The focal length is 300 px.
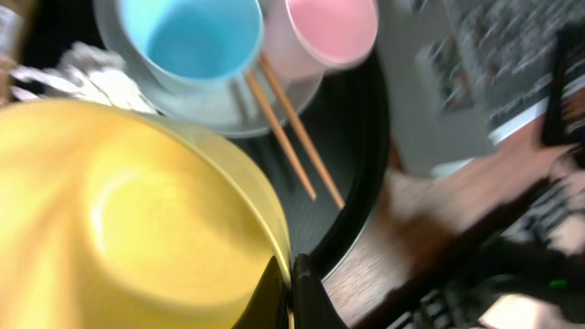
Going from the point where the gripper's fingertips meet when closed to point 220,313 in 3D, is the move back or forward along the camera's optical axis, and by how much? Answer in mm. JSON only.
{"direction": "forward", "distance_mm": 35}

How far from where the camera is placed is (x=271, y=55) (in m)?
0.243

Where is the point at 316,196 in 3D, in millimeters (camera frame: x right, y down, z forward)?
(23, 30, 293)

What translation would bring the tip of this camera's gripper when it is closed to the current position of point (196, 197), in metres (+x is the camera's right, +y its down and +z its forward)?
(-0.041, -0.020, 0.033)

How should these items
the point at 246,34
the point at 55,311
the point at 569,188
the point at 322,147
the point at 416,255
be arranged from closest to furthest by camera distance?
the point at 55,311 → the point at 246,34 → the point at 322,147 → the point at 416,255 → the point at 569,188

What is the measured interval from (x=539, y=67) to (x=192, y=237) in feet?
1.604

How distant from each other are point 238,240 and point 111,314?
0.061 m

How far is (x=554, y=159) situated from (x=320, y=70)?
47.4 cm

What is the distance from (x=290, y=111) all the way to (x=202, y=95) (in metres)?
0.076

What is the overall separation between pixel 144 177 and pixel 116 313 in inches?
2.30

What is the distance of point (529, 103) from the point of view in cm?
37.9

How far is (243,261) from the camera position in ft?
0.425

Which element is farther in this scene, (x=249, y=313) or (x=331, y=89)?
(x=331, y=89)

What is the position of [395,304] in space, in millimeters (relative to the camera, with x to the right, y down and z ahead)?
(114, 156, 330)

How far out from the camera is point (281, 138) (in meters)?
0.248

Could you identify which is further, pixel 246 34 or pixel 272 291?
pixel 246 34

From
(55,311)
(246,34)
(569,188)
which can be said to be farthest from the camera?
(569,188)

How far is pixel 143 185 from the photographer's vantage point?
0.426ft

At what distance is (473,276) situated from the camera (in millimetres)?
341

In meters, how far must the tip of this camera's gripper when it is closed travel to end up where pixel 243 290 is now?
0.046

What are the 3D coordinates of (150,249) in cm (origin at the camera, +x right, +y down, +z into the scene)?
(-6.4, 3.7, 13.2)

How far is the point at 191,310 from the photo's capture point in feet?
0.434

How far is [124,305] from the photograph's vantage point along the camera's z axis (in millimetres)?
128

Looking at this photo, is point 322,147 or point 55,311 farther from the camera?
point 322,147

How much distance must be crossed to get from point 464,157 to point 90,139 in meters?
0.287

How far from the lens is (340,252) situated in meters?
0.283

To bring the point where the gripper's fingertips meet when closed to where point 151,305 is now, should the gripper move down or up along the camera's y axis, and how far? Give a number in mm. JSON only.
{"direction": "down", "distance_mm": 29}
